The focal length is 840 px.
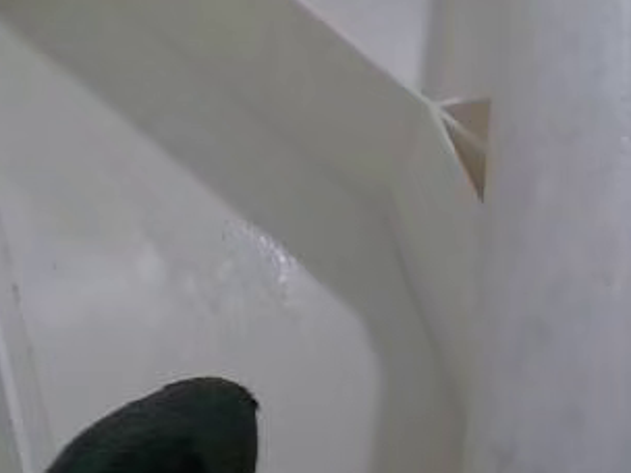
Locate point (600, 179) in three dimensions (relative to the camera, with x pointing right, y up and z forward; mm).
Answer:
(45, 9, 129)

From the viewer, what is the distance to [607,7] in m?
0.142

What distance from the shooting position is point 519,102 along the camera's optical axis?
143mm

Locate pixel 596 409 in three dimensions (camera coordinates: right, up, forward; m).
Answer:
(0.039, -0.024, 0.113)

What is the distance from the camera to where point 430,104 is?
0.169 metres

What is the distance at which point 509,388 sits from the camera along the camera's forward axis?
12.2 centimetres

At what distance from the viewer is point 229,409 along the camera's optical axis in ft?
0.313

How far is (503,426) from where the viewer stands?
0.394ft

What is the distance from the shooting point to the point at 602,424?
0.112m

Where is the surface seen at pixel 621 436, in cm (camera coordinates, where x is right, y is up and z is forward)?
(4.3, -2.8, 11.1)

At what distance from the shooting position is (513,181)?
5.46 inches

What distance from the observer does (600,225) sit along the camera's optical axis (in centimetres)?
12.6
